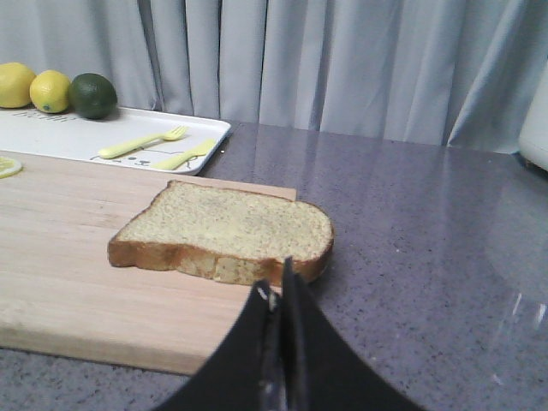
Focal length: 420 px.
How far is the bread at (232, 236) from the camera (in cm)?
29.1
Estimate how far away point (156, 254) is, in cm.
27.0
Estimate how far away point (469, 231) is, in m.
0.426
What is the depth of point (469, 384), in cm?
23.4
